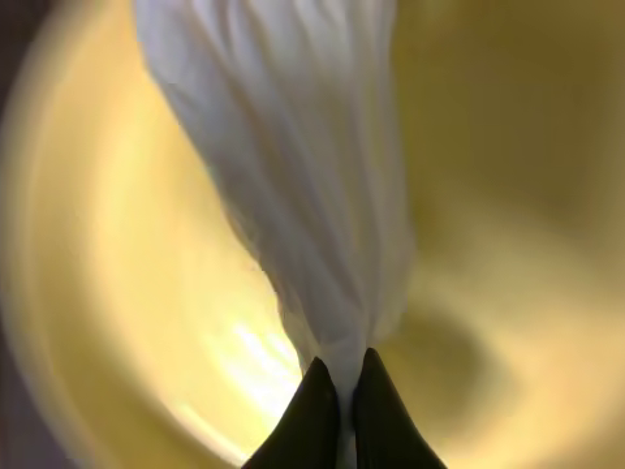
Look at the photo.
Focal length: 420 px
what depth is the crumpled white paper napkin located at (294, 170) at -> 120 millimetres, roughly.
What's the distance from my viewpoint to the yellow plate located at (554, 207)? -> Its depth is about 113 millimetres.
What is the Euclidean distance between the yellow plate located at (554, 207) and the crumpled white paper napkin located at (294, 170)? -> It comes to 73 millimetres.
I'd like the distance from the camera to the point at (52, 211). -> Roughly 119 millimetres.
